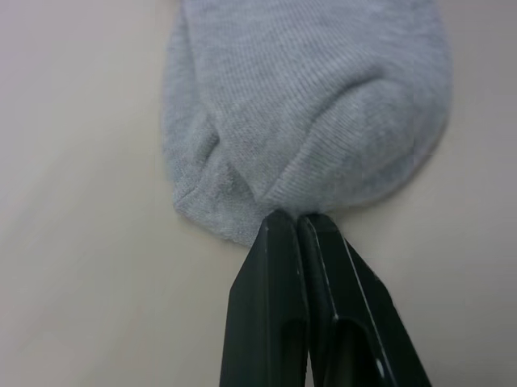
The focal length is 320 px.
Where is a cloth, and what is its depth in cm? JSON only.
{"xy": [305, 105], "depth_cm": 7.8}
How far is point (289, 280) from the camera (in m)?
0.062
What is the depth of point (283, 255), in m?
0.067
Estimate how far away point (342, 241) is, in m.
0.072
